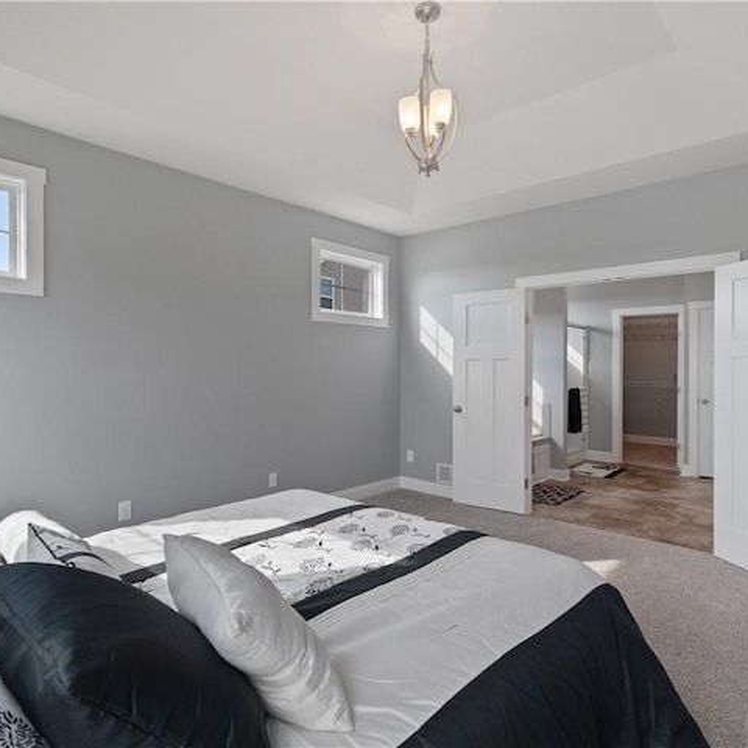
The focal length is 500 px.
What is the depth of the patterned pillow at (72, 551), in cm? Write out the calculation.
Edges: (25, 556), (119, 575)
Real span ≈ 26.5 cm
Span in the image = √((119 − 25)² + (575 − 556)²) = 96 px
Distance = focal length × real span / span in the image = 500 × 26.5 / 96 = 138.0 cm
